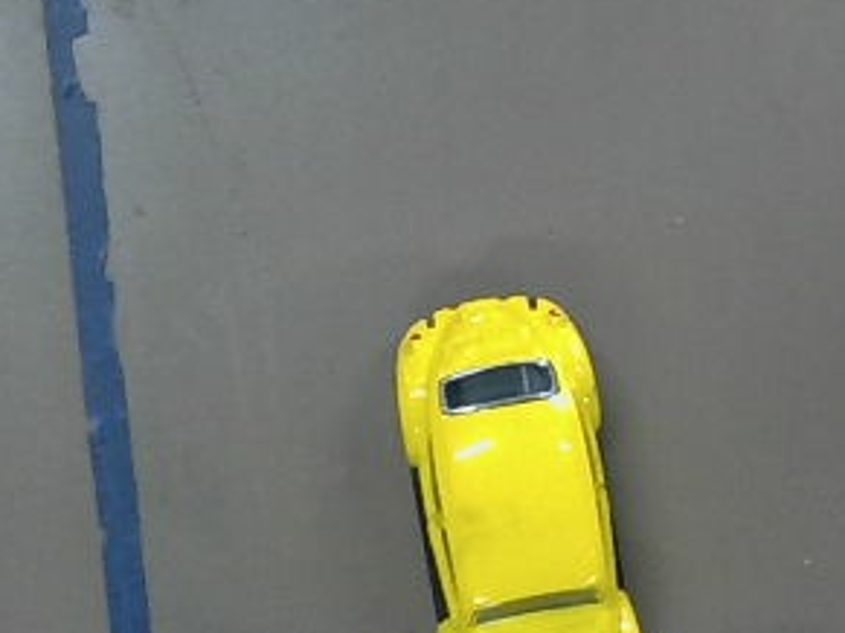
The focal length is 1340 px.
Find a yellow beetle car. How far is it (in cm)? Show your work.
Pixel: (497, 387)
Opposite edges: (425, 536), (608, 505)
Apparent span = √((608 − 425)² + (536 − 505)²) = 186 px
True span ≈ 4.3 cm
Distance = focal length × true span ÷ apparent span = 1340 × 4.3 ÷ 186 = 31.0 cm
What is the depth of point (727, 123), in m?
0.328
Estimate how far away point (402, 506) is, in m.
0.334
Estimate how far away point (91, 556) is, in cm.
33.3
